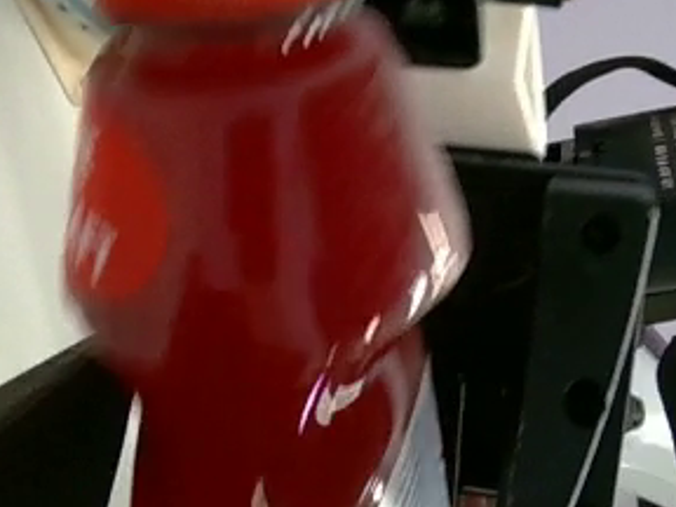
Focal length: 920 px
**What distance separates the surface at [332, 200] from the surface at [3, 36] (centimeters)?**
44.2 cm

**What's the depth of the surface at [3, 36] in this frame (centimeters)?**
49.4 cm

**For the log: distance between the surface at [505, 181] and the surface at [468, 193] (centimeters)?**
0.8 cm

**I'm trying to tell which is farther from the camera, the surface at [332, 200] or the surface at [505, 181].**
The surface at [505, 181]

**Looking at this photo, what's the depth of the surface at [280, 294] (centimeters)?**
10.3 cm

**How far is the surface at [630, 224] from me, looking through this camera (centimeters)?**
17.2 cm

